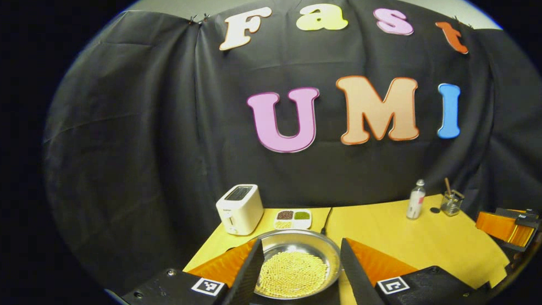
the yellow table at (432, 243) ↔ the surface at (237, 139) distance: 94.8 centimetres.
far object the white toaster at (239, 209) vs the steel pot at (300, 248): The white toaster.
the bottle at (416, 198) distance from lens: 47.8 centimetres.
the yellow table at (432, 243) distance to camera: 33.1 centimetres.
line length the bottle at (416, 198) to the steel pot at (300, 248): 49.1 centimetres.
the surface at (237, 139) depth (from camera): 80.2 centimetres.
